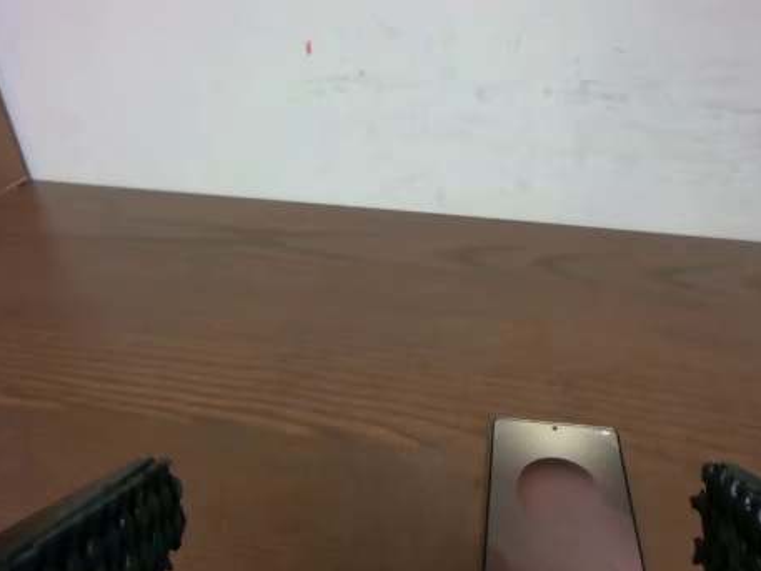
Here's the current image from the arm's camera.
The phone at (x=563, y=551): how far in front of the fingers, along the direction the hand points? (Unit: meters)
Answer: 0.117 m
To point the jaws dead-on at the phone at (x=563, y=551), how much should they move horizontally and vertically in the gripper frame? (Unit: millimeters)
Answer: Right: 57 mm and down: 160 mm
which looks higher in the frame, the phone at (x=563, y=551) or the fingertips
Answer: The fingertips
